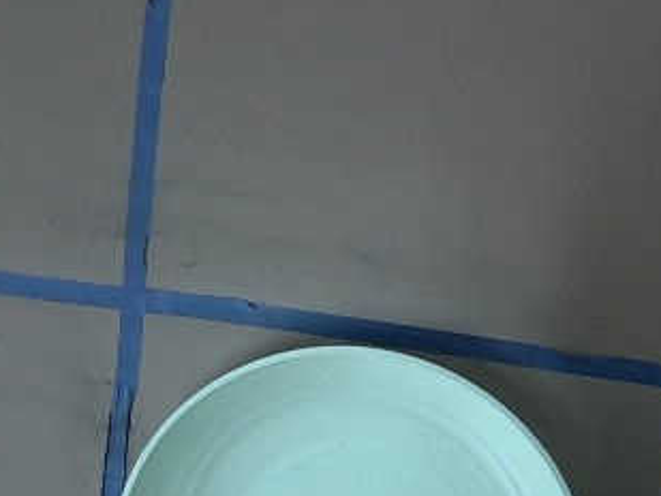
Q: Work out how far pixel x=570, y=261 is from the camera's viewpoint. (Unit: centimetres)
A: 40.0
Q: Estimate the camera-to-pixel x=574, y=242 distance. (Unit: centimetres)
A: 39.9
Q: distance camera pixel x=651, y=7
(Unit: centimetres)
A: 38.9
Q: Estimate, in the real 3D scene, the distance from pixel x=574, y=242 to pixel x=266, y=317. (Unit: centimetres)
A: 13.3
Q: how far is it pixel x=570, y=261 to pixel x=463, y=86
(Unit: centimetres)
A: 8.3
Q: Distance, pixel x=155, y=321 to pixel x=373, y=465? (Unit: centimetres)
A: 11.2
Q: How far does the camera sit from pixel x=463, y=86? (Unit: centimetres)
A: 40.4
